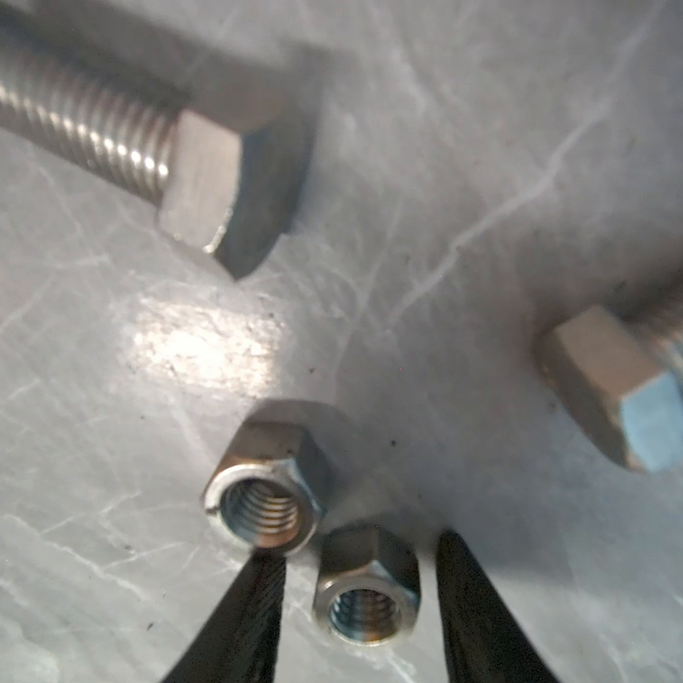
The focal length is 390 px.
Would the silver nut at column 366, row 603 need a longer hook than the silver screw at column 626, row 371 to pull it in to the camera? Answer: yes
If the silver nut at column 366, row 603 were perfectly sharp in this shot, would any blur on the silver screw at column 626, row 371 come from it being in front of the focus or behind the focus? Answer: in front of the focus
The arm sets a ruler down so it separates the silver nut at column 366, row 603 from the silver screw at column 626, row 371. Which side of the ruler is the silver screw at column 626, row 371 on in the image, right or left? Answer: right
Which would be the incorrect pick if the instruction was 'take the one on the right in this view', the silver screw at column 626, row 371 or the silver nut at column 366, row 603? Answer: the silver nut
